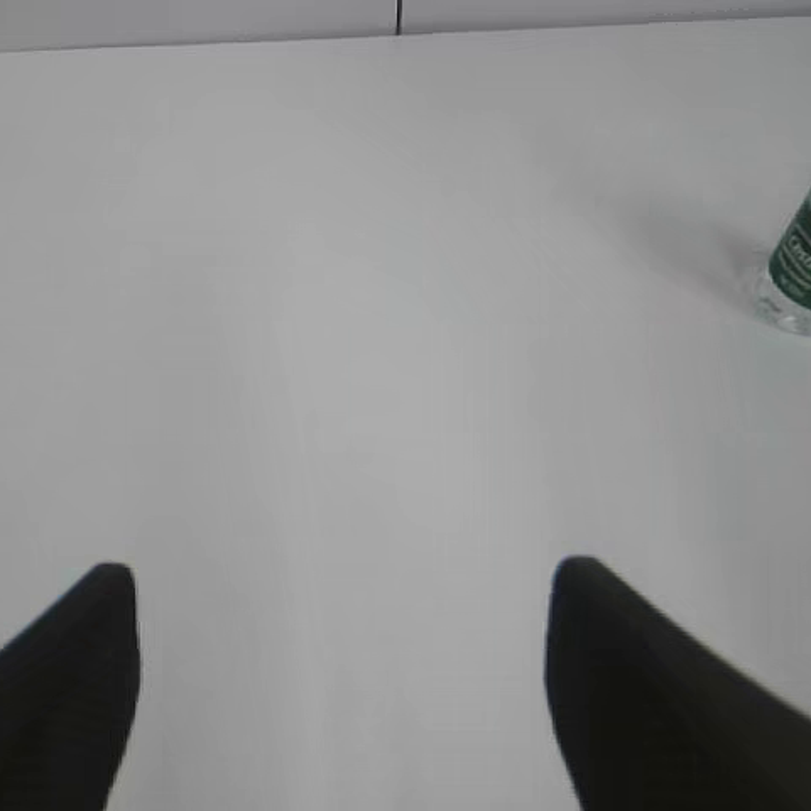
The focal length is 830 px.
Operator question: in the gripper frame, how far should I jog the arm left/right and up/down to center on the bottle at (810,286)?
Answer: right by 26.5 centimeters; down by 4.4 centimeters
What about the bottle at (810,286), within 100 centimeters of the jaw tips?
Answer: yes
